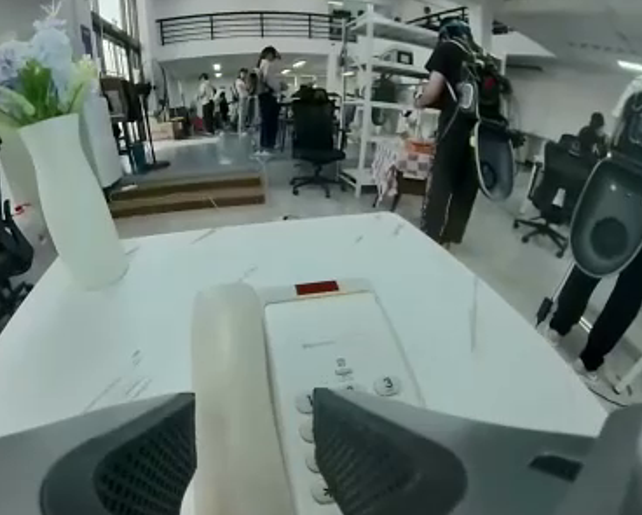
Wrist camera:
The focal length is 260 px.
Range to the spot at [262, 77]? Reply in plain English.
Close to 340 centimetres.
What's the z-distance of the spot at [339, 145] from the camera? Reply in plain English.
312 centimetres from the camera.
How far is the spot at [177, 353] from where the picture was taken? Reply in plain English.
It's roughly 23 centimetres from the lens.
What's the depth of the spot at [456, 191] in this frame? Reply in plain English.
That's 184 centimetres.
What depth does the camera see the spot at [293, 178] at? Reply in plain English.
It's 332 centimetres away.
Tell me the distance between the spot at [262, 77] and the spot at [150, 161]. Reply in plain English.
Around 207 centimetres.
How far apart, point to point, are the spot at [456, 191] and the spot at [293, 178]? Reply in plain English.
I'd say 204 centimetres.
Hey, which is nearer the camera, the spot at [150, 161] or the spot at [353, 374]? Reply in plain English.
It looks like the spot at [353, 374] is nearer.
